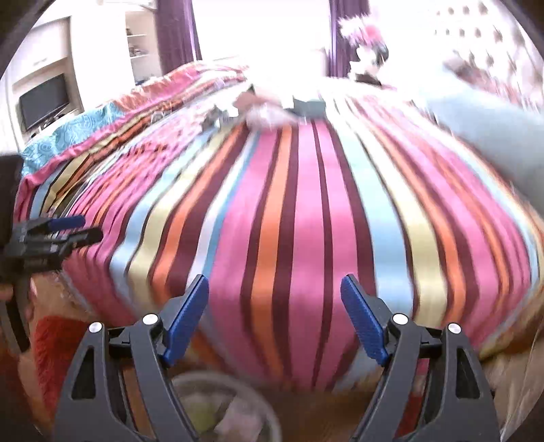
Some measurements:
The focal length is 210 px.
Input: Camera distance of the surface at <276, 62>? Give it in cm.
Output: approx. 216.6 cm
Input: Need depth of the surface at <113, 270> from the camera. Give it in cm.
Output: approx. 17.8 cm
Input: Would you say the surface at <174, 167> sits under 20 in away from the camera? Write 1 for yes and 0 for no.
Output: 1
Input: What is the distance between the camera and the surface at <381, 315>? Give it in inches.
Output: approx. 2.9 in
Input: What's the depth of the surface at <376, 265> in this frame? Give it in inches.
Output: approx. 6.0 in
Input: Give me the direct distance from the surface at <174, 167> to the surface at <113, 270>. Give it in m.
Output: approx. 0.191 m
